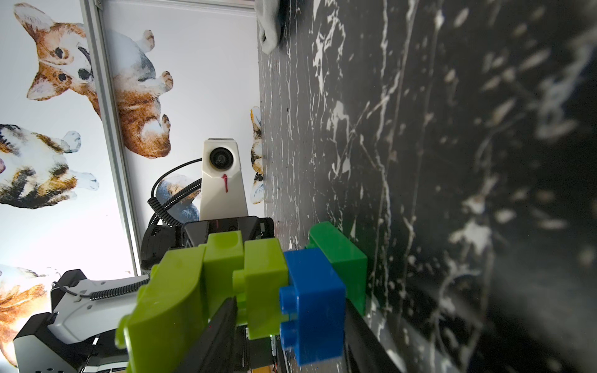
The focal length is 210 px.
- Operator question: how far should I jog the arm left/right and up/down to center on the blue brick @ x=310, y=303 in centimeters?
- right: 0.7 cm, then up: 2.0 cm
